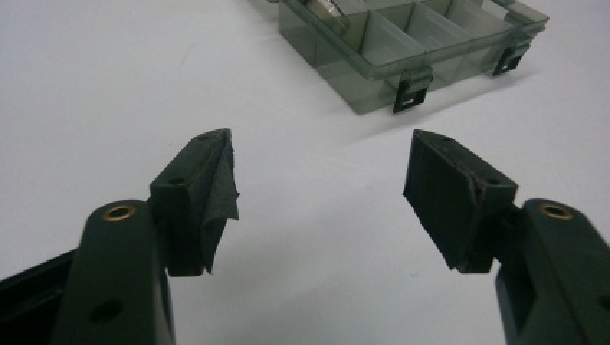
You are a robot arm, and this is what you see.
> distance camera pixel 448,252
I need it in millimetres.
88 mm.
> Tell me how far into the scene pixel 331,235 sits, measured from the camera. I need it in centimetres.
16.4 cm.
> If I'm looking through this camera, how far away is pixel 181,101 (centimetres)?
21.5 cm.
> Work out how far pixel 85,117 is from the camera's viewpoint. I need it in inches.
7.7 in.
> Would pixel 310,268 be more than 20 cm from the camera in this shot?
No.
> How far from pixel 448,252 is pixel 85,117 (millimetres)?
218 mm.
